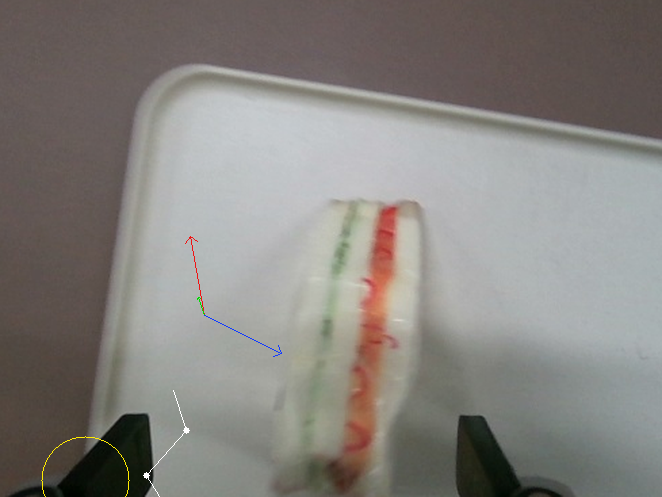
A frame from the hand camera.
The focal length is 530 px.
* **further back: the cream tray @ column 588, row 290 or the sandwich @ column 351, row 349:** The cream tray
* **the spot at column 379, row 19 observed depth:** 11 in
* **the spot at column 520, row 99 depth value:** 11 in
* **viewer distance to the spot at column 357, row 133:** 11 in
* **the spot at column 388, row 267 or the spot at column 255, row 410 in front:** The spot at column 388, row 267
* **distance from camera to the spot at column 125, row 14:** 11 in
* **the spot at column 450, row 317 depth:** 11 in
